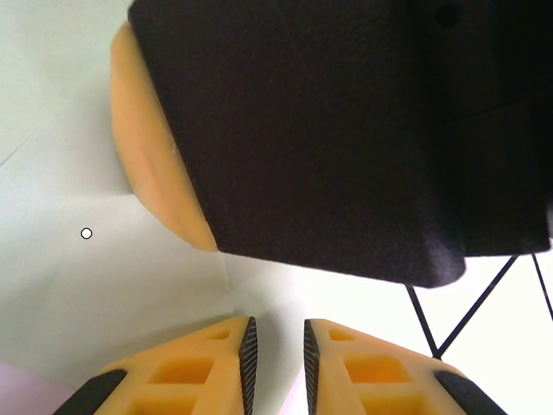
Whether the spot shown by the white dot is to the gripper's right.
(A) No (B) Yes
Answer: (A)
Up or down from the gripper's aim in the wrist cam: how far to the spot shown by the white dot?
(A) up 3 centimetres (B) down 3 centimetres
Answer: (A)
